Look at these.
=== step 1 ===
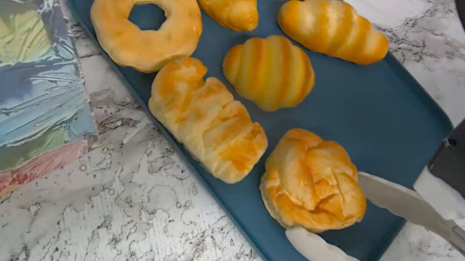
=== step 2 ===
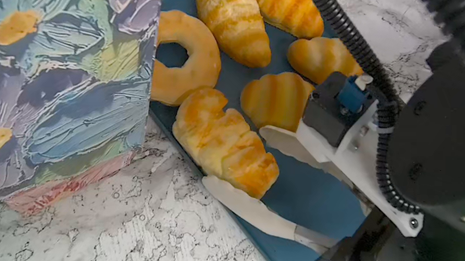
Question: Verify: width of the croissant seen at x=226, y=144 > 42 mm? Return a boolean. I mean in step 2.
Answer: true

